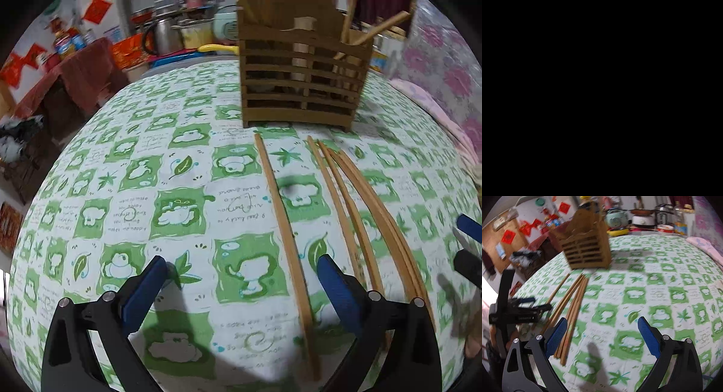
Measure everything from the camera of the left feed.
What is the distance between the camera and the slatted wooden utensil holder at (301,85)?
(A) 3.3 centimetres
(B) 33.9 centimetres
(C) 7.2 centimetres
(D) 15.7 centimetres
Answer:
D
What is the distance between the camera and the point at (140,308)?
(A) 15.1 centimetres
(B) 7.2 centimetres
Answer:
B
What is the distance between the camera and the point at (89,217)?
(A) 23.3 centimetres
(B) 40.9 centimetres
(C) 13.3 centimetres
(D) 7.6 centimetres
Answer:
C
